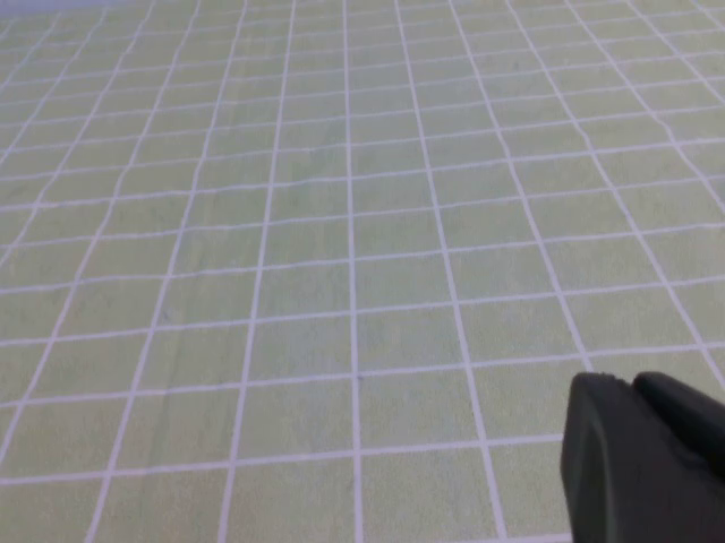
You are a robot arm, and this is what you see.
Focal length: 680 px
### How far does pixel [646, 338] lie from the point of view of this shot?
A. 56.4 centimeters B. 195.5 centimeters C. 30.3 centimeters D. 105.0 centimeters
C. 30.3 centimeters

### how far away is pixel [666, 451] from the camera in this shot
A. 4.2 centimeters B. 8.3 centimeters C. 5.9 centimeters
B. 8.3 centimeters

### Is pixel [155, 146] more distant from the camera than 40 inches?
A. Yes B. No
B. No

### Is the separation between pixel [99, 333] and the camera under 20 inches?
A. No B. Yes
B. Yes

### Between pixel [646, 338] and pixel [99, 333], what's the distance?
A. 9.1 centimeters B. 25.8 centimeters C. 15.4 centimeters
B. 25.8 centimeters

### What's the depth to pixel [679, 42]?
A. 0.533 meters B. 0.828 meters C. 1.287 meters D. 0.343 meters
A. 0.533 meters

